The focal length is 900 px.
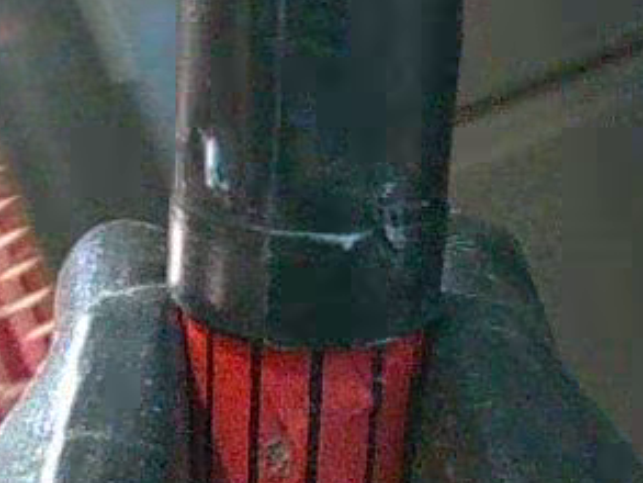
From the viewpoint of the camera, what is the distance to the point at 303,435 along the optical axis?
72mm

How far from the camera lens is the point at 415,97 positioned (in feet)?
0.218

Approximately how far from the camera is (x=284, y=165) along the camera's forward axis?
65mm

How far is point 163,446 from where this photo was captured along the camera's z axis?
64mm

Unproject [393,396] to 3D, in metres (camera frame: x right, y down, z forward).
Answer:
(0.005, 0.012, 0.073)

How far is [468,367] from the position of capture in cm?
7.0

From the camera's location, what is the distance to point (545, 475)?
0.063 metres

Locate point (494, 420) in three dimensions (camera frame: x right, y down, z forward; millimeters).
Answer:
(12, 13, 66)

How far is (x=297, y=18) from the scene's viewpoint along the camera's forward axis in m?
0.063

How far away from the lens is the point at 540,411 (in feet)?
0.217

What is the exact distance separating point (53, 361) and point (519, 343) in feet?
0.120

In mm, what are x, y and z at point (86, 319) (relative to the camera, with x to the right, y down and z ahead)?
(-19, 6, 71)

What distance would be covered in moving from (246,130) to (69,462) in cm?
2.6

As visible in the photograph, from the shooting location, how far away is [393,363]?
7.2 centimetres

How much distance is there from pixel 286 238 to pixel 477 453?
2.0cm
